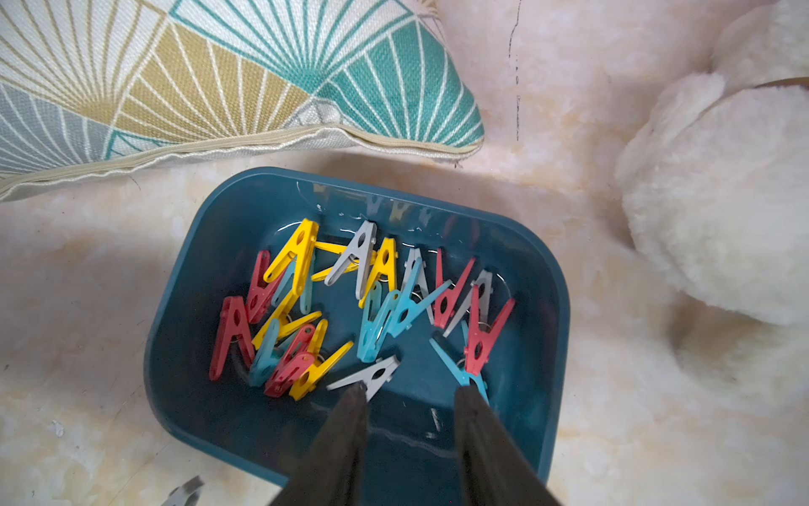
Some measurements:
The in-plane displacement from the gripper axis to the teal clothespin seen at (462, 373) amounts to 2 in right and 3 in down.
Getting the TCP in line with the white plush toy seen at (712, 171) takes 6 in right and 2 in up.
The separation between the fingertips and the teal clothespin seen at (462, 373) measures 5 in.
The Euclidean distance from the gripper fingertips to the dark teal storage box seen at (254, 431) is 6 in.
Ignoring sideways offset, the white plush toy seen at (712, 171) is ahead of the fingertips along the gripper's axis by 3 in.
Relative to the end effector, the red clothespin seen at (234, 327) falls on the left.
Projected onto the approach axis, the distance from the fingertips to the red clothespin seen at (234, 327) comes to 4 in.
